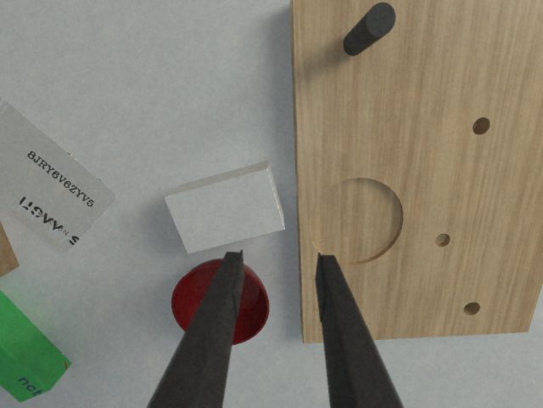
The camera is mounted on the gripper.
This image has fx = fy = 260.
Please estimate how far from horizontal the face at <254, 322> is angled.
73°
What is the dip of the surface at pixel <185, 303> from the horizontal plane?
69°
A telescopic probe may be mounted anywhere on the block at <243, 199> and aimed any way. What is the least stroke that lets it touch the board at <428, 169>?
0.3 inches
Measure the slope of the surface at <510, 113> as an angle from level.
0°
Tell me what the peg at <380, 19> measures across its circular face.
0.4 inches
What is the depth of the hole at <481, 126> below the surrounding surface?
0.3 inches
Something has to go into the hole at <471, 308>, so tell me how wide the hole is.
0.4 inches
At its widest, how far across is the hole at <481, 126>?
0.3 inches
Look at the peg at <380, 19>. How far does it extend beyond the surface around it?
1.1 inches
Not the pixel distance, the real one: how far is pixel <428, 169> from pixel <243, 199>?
3.7 inches
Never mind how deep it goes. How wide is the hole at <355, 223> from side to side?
2.0 inches
